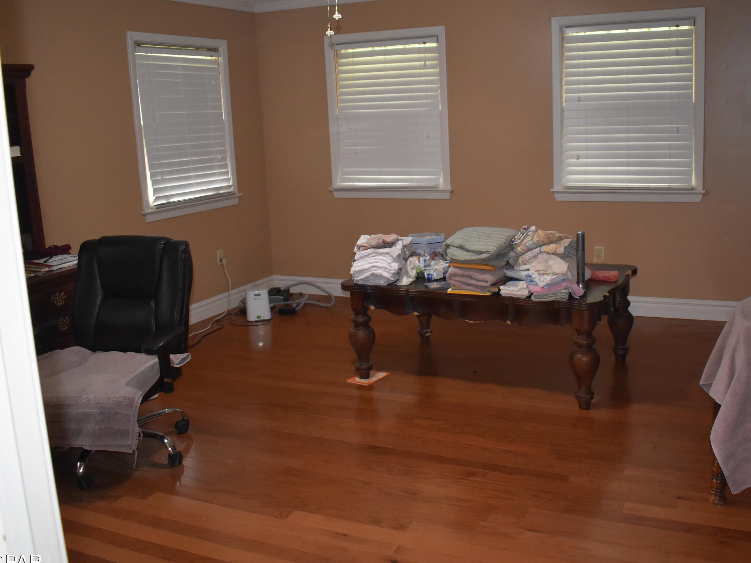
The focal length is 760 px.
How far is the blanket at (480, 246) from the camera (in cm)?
403.7
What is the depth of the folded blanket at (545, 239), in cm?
393.7
